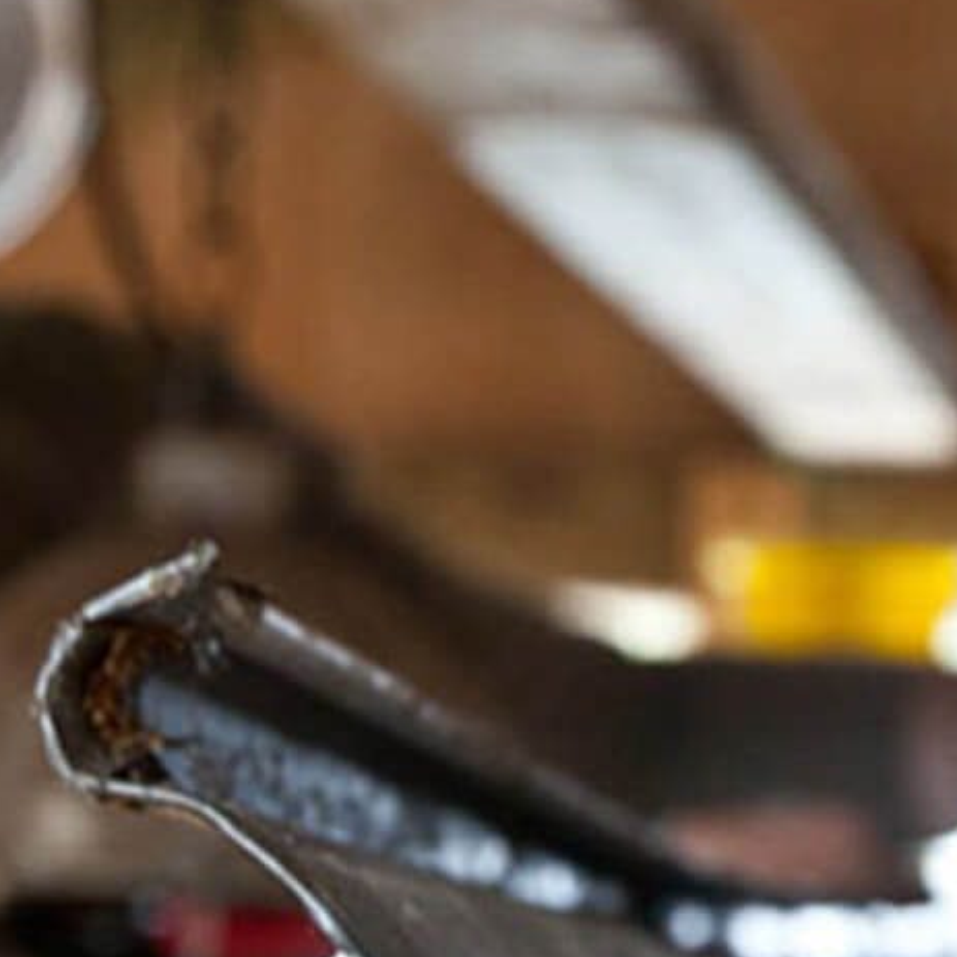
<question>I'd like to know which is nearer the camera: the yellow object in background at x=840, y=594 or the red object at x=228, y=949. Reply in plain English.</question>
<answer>In the depth comparison of the yellow object in background at x=840, y=594 and the red object at x=228, y=949, the closer one is the red object.</answer>
